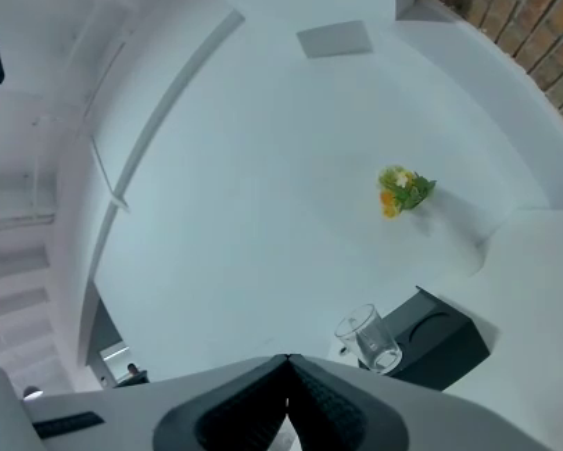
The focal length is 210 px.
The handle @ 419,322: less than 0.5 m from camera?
yes
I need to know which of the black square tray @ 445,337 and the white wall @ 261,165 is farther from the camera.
the white wall
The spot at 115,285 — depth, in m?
1.318 m
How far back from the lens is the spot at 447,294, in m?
0.463 m
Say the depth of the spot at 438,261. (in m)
0.541 m
